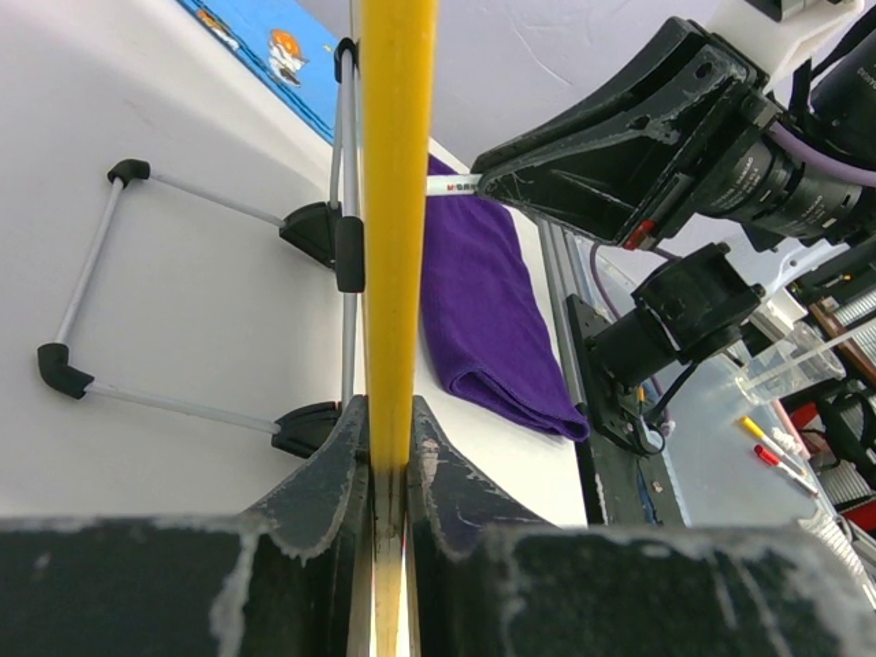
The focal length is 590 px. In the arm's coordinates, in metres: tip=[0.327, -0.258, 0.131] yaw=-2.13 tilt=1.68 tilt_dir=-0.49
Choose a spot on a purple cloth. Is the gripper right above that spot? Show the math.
Purple cloth: at (487, 336)
Spot straight below the gripper: (197, 583)
Error right in the picture: about 0.171 m
Error up in the picture: about 0.227 m
Picture right, in the arm's axes = (cos(yaw), sin(yaw)) = (cos(-2.13), sin(-2.13)) = (-0.531, -0.848)
Picture up, in the arm's axes = (-sin(yaw), cos(yaw)) = (0.848, -0.531)
Move = error right * picture right + error up * picture up = 0.171 * (-0.531, -0.848) + 0.227 * (0.848, -0.531) = (0.102, -0.266) m
New position = tip + move = (0.327, -0.258) + (0.102, -0.266) = (0.429, -0.524) m
Length of the move = sqrt(0.102^2 + (-0.266)^2) = 0.285 m
Lined up (within 0.02 m)? 0.285 >= 0.02, so no
